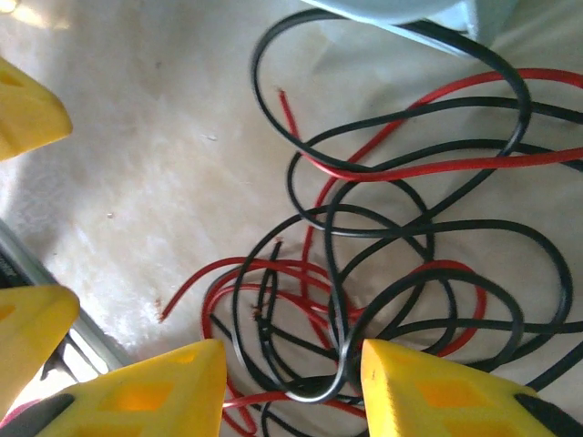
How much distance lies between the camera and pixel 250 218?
18.5 cm

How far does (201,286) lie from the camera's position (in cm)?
21.0

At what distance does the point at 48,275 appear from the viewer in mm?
298

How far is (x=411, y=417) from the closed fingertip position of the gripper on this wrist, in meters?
0.039

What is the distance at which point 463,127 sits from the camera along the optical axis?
0.131 meters

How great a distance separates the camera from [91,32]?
230mm

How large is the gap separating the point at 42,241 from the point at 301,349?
247mm

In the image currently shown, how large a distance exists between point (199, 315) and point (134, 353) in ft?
0.259

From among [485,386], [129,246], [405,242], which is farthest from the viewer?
[129,246]

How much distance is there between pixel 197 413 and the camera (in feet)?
0.222

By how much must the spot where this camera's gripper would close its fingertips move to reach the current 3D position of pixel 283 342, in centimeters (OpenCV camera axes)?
(-0.5, 2.7, 9.2)

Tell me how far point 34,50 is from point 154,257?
0.188 m

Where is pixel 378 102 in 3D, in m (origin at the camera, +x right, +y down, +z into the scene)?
(0.035, -0.049, 0.146)

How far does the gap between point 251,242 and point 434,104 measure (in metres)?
0.107

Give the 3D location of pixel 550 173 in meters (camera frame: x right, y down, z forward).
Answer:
(0.088, -0.017, 0.120)

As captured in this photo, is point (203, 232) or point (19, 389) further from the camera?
point (203, 232)

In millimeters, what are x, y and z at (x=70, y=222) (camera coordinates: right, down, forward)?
(-169, 0, 271)

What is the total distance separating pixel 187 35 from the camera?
0.625ft

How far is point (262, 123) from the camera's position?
174 mm

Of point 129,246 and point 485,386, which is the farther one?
point 129,246

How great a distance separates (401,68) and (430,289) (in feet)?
0.291

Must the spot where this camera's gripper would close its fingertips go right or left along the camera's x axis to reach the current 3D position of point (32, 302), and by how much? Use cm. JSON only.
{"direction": "left", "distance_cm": 5.9}

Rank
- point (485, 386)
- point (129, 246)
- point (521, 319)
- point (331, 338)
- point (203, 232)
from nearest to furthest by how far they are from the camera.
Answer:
point (485, 386) < point (521, 319) < point (331, 338) < point (203, 232) < point (129, 246)

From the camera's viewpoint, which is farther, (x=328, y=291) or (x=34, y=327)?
(x=328, y=291)

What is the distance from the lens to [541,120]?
11.9cm

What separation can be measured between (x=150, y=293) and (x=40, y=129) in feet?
0.468

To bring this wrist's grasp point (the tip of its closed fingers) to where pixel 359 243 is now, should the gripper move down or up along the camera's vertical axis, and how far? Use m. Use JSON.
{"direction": "up", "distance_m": 0.026}
